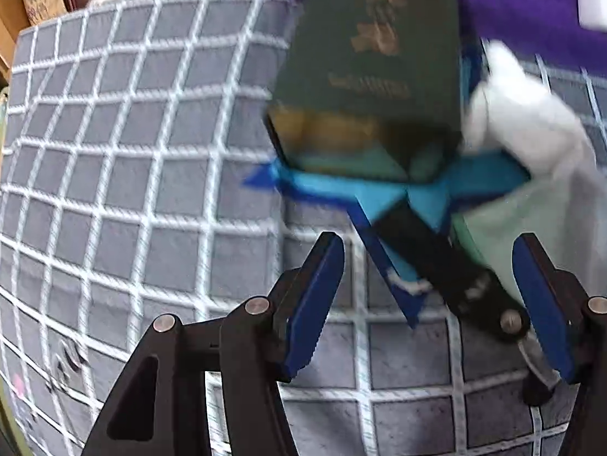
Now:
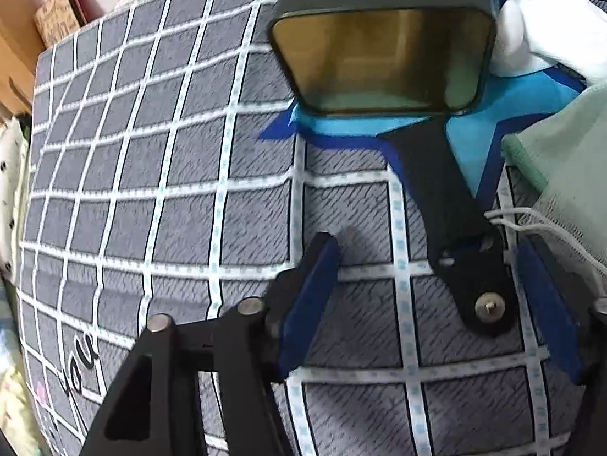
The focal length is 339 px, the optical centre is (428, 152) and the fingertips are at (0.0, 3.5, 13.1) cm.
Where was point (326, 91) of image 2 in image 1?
[304, 152]
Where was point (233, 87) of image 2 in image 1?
[218, 127]
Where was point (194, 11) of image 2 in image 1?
[181, 29]
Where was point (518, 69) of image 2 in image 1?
[476, 151]
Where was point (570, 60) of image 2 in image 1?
[521, 153]
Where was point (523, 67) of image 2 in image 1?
[481, 149]
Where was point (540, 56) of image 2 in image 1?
[497, 142]
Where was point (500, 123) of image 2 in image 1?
[453, 195]
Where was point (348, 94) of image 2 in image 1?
[324, 157]
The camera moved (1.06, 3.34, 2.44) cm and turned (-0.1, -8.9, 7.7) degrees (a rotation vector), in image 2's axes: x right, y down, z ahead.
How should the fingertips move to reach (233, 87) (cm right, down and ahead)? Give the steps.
Same point in image 1: (218, 127)
Lens distortion: too large to triangulate
Depth ≈ 15.3 cm
Right of the camera ≈ -10.2 cm
Down from the camera ≈ -3.4 cm
From the fingertips = (right, down, depth) - fingertips = (-10.2, -3.4, 15.3) - (0.0, 3.5, 13.1) = (-10.2, -6.9, 2.2) cm
Between the fingers? no
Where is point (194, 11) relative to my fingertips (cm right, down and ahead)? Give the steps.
Same point in image 1: (181, 29)
Lens distortion: too large to triangulate
Depth ≈ 17.8 cm
Right of the camera ≈ -16.2 cm
Down from the camera ≈ -9.8 cm
From the fingertips = (right, down, depth) - fingertips = (-16.2, -9.8, 17.8) - (0.0, 3.5, 13.1) = (-16.2, -13.3, 4.7) cm
Between the fingers? no
